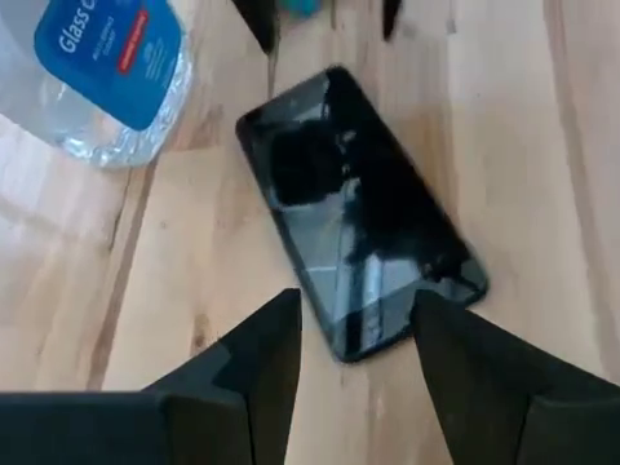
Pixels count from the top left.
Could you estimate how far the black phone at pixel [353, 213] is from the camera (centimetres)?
20.5 centimeters.
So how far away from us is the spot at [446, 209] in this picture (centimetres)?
19.7 centimeters.
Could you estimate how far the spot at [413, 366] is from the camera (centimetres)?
17.5 centimeters.
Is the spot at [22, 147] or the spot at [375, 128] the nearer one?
The spot at [375, 128].
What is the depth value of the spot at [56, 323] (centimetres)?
24.1 centimeters.
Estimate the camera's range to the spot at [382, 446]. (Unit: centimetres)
16.7 centimeters.
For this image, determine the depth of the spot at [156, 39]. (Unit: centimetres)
25.0 centimeters.
